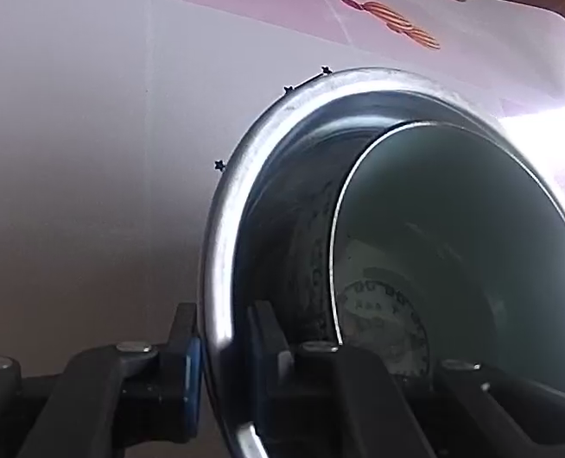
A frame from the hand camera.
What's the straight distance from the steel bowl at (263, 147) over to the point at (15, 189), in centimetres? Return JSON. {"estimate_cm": 8.7}
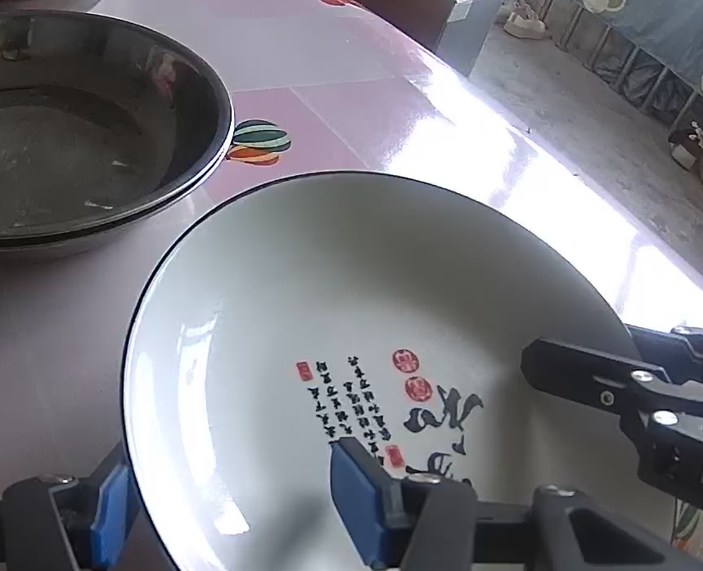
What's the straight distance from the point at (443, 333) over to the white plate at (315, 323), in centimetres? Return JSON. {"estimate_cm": 4.8}
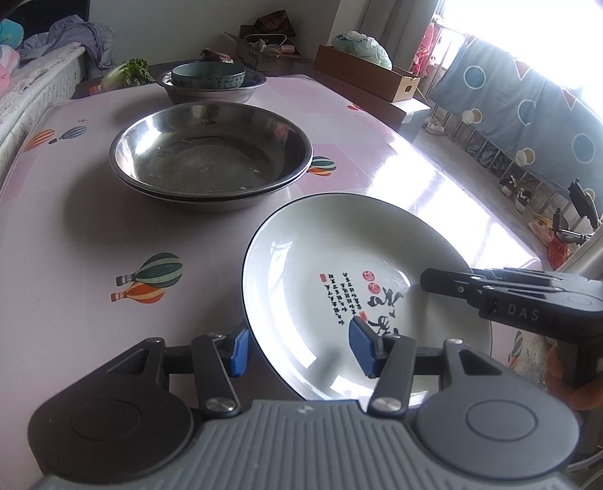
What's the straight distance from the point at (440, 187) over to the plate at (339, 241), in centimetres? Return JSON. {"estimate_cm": 24.9}
